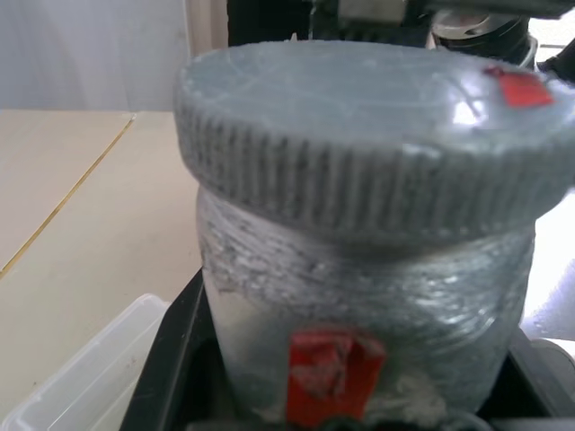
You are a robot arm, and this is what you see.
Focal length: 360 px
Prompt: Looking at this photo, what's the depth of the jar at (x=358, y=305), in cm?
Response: 5.4 cm

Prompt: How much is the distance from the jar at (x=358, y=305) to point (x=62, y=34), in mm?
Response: 967 mm

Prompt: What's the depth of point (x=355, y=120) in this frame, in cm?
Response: 5.0 cm

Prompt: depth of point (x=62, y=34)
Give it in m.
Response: 0.767 m

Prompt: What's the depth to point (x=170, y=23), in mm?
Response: 754 mm

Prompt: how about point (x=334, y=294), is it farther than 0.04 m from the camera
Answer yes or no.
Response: yes

